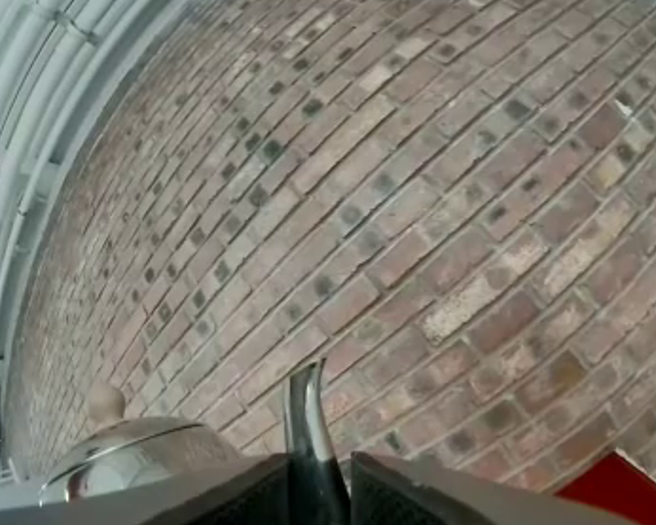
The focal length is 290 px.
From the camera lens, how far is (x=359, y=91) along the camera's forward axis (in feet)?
1.74

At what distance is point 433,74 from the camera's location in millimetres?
484

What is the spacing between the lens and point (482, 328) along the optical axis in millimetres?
389

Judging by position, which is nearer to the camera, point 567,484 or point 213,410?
point 567,484

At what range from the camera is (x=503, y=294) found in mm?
387

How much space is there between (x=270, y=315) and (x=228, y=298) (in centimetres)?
10.8

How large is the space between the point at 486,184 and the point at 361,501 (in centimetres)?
46.5

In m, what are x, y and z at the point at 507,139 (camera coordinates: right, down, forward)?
(0.286, -0.208, 0.421)

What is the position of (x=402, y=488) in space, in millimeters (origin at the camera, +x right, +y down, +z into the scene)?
(23, 65, 67)

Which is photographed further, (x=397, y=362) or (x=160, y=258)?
(x=160, y=258)

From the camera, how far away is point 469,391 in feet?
1.24

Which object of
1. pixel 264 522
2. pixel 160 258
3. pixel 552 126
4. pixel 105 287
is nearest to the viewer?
pixel 264 522

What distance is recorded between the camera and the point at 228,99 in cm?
66.4

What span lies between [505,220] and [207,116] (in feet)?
2.30

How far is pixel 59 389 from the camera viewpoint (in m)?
0.85

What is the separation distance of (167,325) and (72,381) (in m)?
0.68

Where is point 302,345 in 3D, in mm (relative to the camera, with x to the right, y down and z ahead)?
(-45, 146, 488)

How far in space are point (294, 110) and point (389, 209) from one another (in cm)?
30.3

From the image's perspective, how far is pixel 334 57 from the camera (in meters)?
0.57

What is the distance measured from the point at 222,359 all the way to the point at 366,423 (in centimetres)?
32.0

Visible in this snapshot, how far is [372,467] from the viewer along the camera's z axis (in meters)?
0.08

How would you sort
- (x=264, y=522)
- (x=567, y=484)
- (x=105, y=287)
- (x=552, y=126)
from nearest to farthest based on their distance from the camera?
1. (x=264, y=522)
2. (x=567, y=484)
3. (x=552, y=126)
4. (x=105, y=287)

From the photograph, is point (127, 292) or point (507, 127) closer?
point (507, 127)
